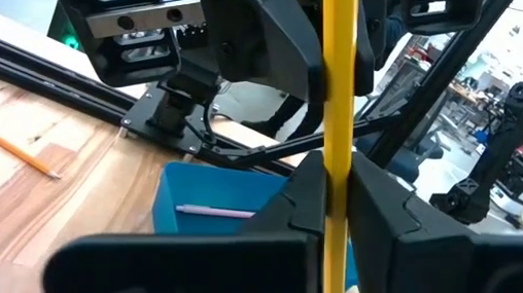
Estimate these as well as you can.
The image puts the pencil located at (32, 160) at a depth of 0.396 m.
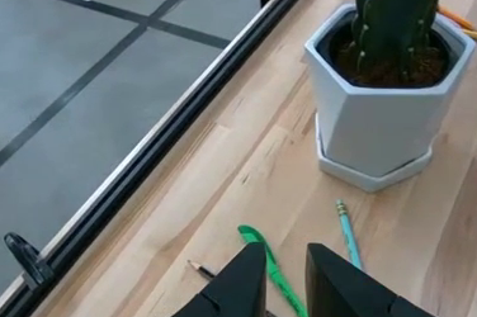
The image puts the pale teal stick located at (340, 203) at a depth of 0.433 m.
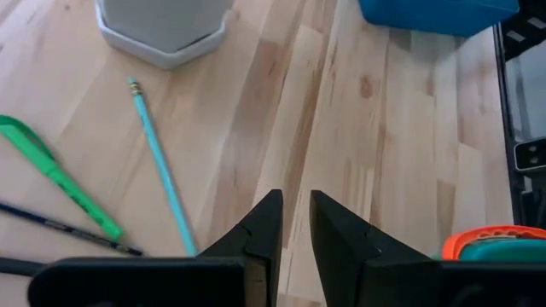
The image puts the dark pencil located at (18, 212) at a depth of 0.210 m.
